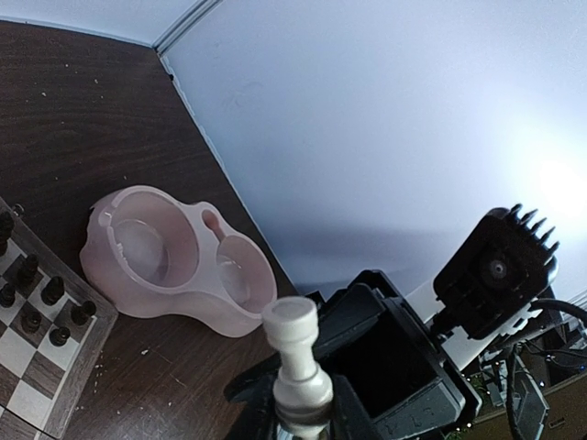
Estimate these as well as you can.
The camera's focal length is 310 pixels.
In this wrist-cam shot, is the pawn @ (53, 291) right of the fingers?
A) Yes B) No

B

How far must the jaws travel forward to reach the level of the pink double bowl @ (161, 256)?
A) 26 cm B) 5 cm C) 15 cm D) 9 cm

A

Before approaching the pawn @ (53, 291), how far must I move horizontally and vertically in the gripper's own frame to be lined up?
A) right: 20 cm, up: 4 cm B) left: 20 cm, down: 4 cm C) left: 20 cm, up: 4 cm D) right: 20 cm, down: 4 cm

B

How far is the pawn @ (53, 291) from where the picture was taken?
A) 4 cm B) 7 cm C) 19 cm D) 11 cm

C

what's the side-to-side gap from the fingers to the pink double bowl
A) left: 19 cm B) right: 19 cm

A

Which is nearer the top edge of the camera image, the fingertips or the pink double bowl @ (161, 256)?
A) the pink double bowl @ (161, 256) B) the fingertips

A

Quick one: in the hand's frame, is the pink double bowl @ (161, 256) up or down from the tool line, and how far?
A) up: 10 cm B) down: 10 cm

B

